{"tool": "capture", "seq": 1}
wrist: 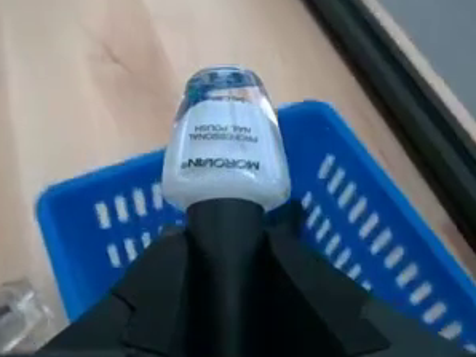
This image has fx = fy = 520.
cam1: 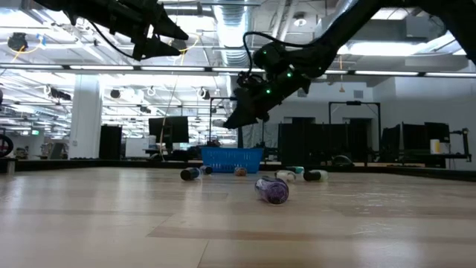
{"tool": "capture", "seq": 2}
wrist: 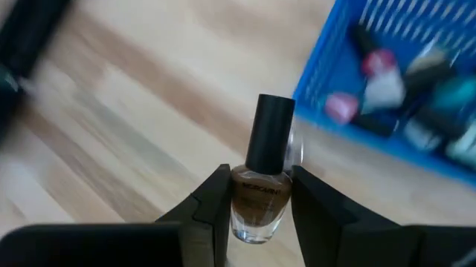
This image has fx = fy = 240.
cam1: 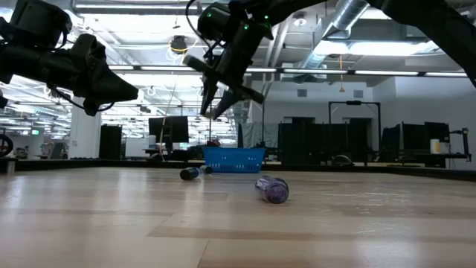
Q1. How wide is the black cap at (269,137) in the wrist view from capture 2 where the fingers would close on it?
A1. Approx. 0.015 m.

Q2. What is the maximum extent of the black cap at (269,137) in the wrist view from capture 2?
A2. Approx. 0.030 m.

